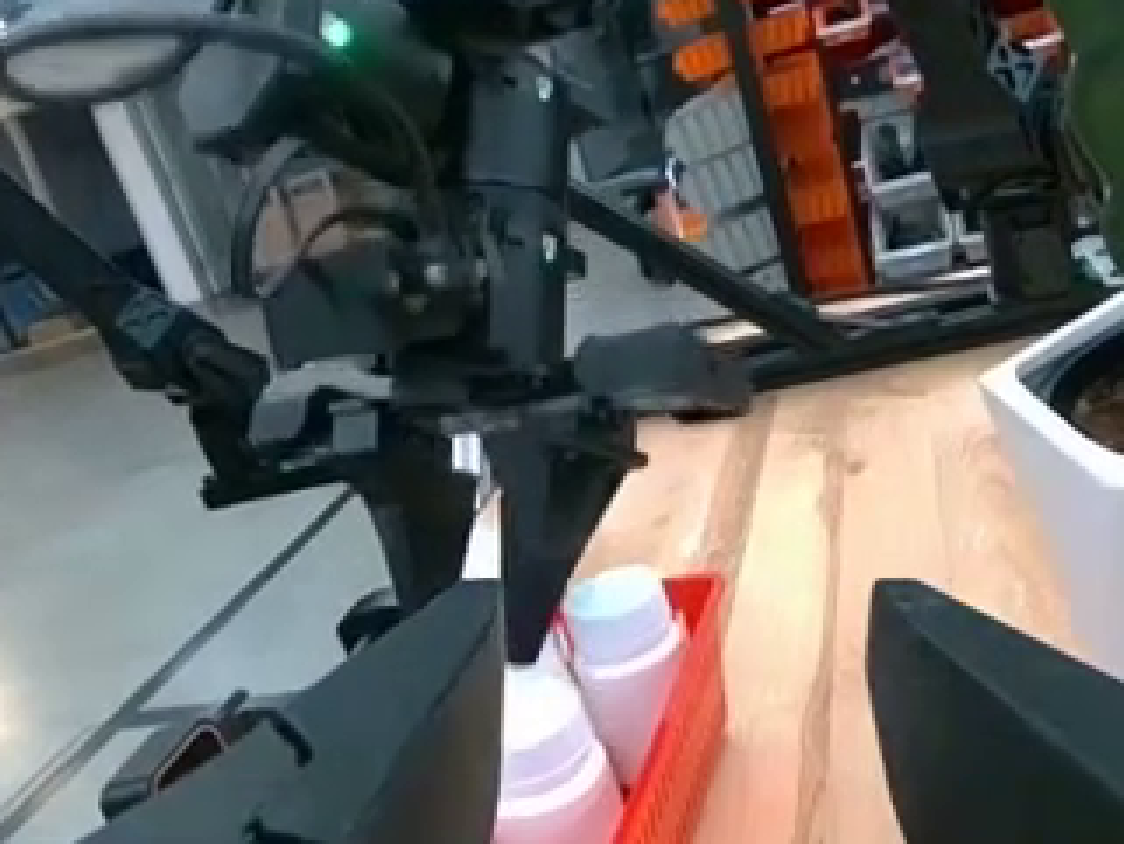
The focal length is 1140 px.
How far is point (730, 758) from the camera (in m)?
0.408
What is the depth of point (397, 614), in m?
0.601
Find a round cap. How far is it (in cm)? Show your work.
Location: (618, 604)
Edge pixels: (569, 625), (665, 606)
Size in the image = sqrt((665 - 569)^2 + (625 - 606)^2) = 98 px
True size: about 3.2 cm
Distance from the camera = focal length * true size / size in the image = 1140 * 3.2 / 98 = 37.2 cm
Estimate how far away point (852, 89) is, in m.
2.439
